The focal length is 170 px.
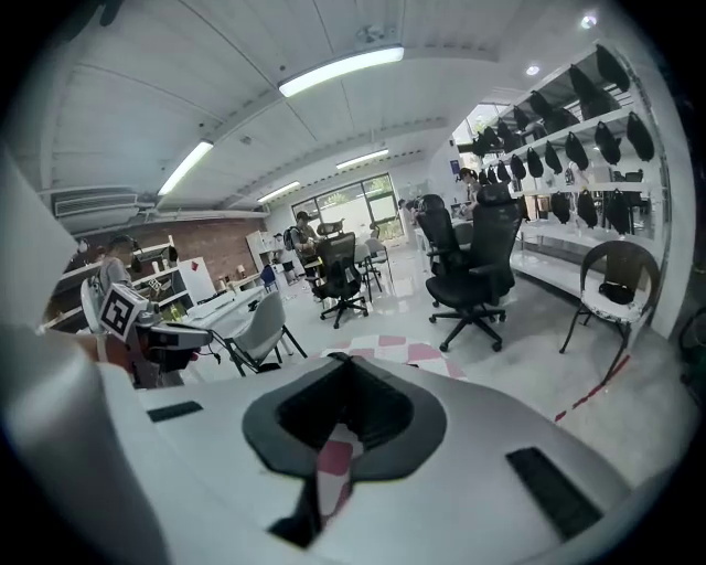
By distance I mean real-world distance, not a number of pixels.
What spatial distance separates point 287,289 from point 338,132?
399.5cm

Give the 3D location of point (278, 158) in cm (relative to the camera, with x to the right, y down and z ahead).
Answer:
(-146.6, -234.2, 275.7)

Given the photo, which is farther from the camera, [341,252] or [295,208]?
[295,208]

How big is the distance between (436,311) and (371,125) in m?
3.368

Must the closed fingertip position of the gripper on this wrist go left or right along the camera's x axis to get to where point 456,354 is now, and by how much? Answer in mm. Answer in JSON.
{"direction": "right", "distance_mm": 765}

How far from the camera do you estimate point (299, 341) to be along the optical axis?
71.97 inches

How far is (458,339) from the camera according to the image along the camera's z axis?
1152 millimetres

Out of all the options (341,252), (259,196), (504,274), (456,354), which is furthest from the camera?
(259,196)

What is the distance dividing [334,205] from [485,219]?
4.150 m

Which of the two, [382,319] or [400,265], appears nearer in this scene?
[382,319]

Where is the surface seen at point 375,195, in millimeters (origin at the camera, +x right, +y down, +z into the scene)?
(668, -2253, 4409)

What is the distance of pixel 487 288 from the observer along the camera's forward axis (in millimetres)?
879

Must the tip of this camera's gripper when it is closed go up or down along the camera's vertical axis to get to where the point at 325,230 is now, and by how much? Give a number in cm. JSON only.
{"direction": "up", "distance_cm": 52.2}

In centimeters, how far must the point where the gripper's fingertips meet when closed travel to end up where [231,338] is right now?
114.5

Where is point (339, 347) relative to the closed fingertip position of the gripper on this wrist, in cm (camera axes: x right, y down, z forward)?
(-3.5, 18.5, 41.8)

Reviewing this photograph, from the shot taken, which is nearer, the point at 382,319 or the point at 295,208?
the point at 382,319

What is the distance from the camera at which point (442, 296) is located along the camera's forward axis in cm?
105.2

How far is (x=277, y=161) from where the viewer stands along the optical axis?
286.5 cm

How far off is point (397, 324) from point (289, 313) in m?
1.901

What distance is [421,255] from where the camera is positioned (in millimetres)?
2811

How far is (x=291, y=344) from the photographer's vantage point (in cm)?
179.6

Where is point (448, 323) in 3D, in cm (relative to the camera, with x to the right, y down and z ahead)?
(88.7, 44.6, 137.1)

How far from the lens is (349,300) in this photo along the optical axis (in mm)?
2227

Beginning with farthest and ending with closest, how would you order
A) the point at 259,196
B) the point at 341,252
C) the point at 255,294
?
1. the point at 259,196
2. the point at 341,252
3. the point at 255,294

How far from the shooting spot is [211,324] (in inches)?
33.30

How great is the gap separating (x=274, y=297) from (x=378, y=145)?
406.3 cm

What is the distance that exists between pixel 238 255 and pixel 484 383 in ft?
17.835
